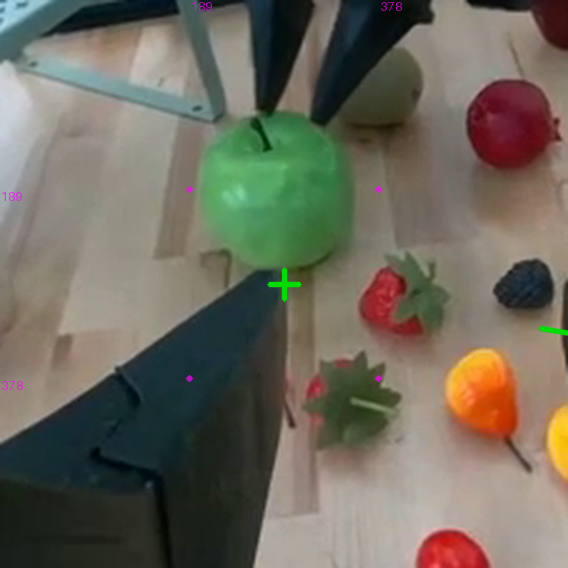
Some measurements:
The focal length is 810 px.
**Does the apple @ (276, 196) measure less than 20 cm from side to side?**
Yes.

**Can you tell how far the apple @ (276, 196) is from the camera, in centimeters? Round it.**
38 cm.

